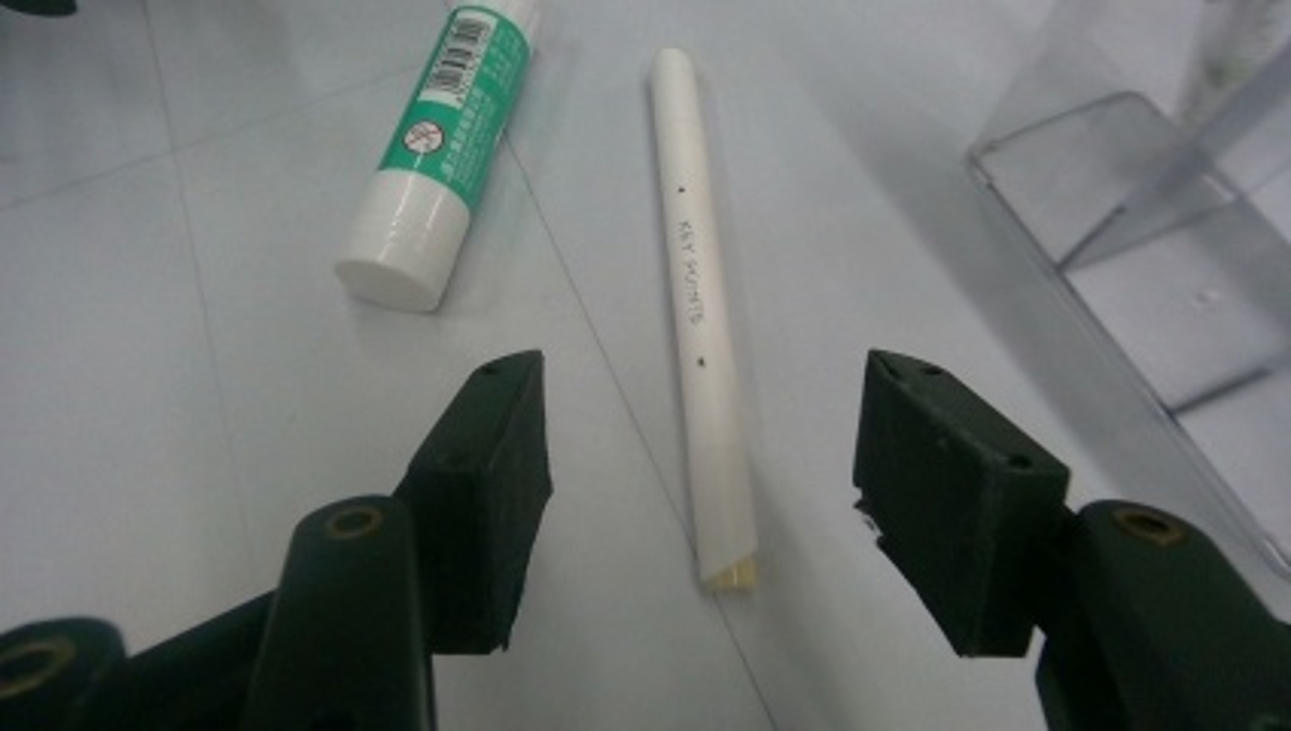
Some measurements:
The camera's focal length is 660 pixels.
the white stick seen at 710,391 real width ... 1 cm
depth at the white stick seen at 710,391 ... 15 cm
